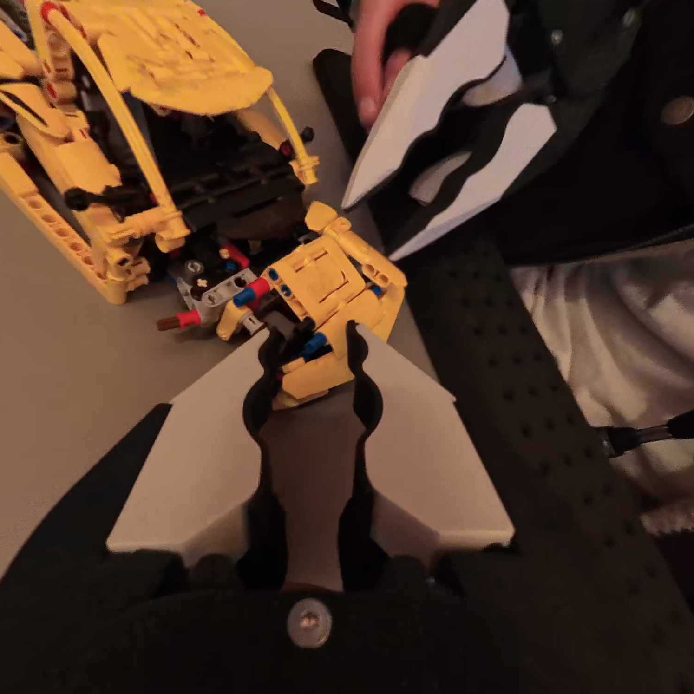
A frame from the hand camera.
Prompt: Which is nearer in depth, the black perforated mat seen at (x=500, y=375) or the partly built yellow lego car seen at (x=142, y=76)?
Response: The partly built yellow lego car

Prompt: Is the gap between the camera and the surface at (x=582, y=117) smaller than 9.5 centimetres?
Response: Nope

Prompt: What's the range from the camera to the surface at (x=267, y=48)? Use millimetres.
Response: 316 millimetres

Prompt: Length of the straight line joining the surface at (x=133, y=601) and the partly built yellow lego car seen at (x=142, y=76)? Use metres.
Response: 0.15 metres

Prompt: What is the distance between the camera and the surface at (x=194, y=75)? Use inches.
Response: 5 inches

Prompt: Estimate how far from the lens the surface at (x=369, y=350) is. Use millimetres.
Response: 118 millimetres

